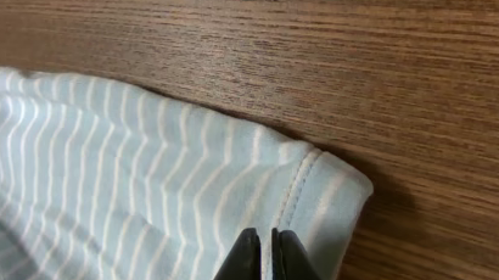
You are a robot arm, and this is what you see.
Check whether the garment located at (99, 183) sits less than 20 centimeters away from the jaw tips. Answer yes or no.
yes
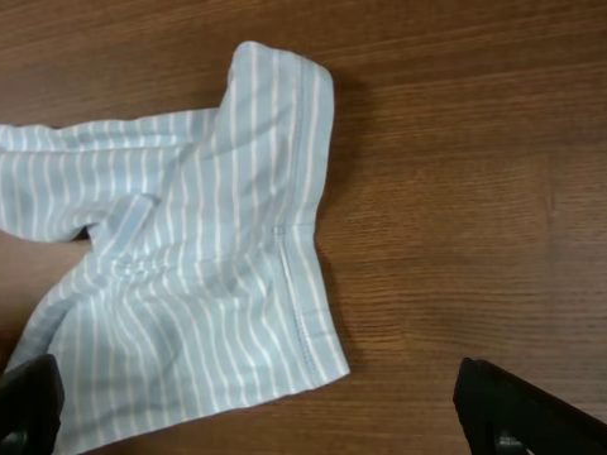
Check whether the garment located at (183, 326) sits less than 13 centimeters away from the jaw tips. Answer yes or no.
no
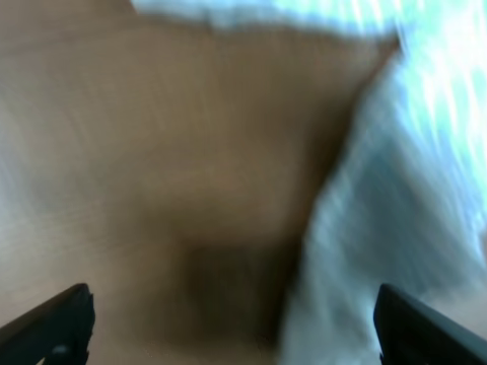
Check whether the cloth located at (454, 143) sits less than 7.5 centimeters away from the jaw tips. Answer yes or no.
no
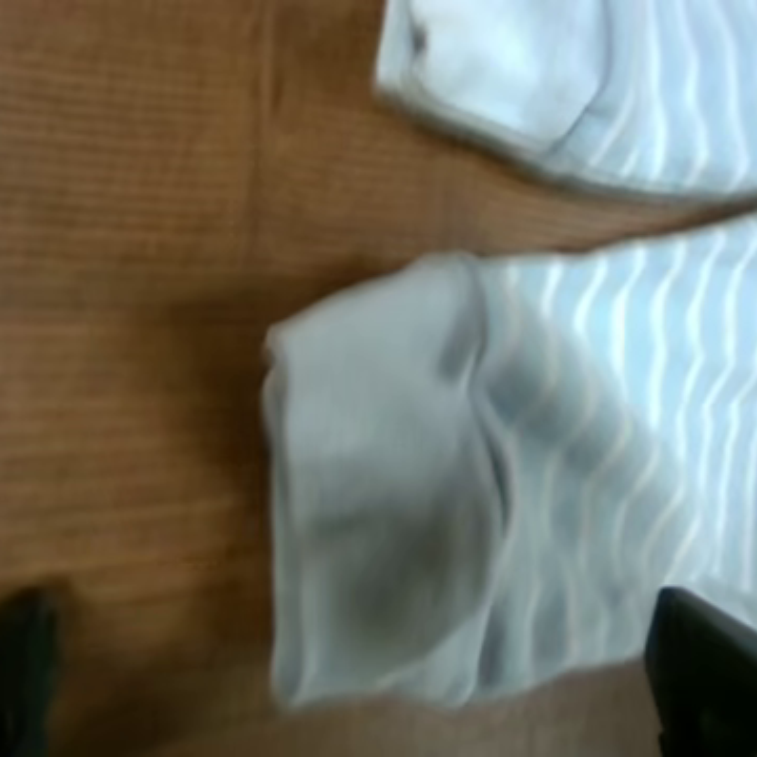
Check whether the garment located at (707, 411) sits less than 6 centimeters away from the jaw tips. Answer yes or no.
no
